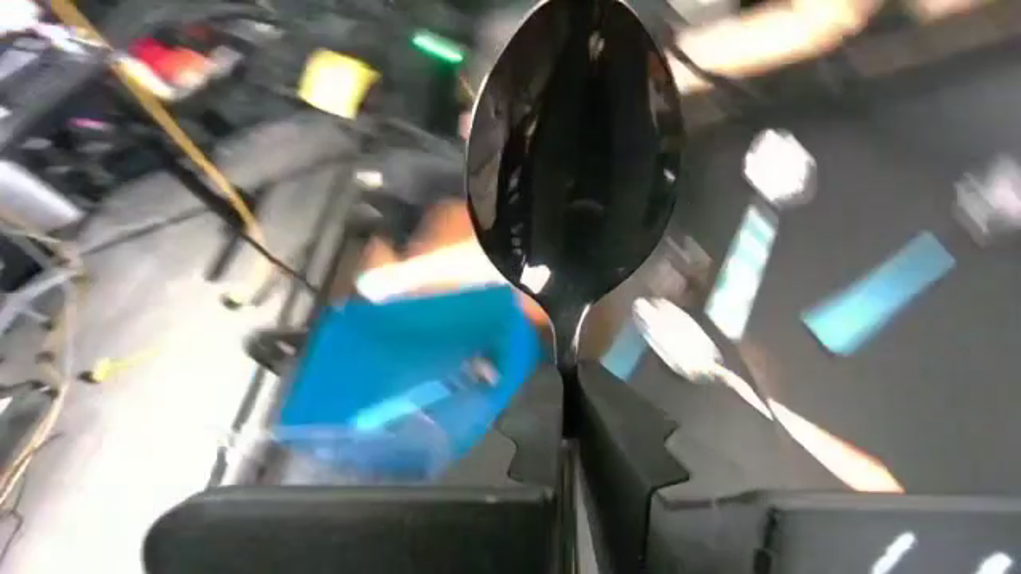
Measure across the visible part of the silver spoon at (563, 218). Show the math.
Real span: about 3.9 cm
Endpoints: (471, 218), (669, 218)
Span in the image = 669 - 471 = 198 px
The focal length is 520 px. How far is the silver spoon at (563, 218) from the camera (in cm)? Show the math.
Distance from the camera = focal length * real span / span in the image = 520 * 3.9 / 198 = 10.2 cm
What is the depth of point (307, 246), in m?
2.378
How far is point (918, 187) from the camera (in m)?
0.352
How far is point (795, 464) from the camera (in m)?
0.284
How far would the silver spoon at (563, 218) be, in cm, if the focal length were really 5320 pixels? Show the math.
Distance from the camera = focal length * real span / span in the image = 5320 * 3.9 / 198 = 104.8 cm
